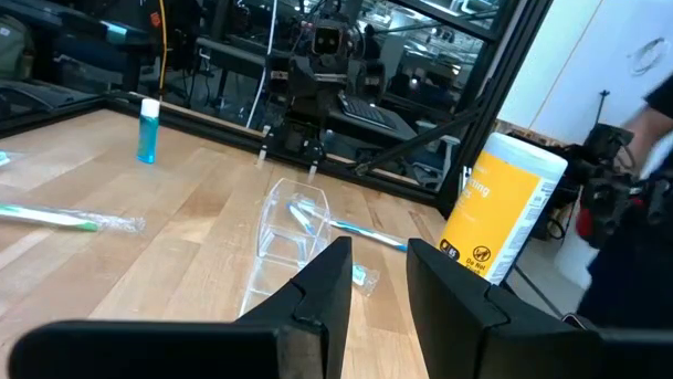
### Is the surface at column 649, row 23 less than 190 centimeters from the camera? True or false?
False

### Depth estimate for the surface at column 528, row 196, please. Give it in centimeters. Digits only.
46

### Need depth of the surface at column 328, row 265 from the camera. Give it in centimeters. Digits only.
8

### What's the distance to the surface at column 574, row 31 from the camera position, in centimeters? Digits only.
296

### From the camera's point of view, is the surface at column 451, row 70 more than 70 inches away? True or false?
True

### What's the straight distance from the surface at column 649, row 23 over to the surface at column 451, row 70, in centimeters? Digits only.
159

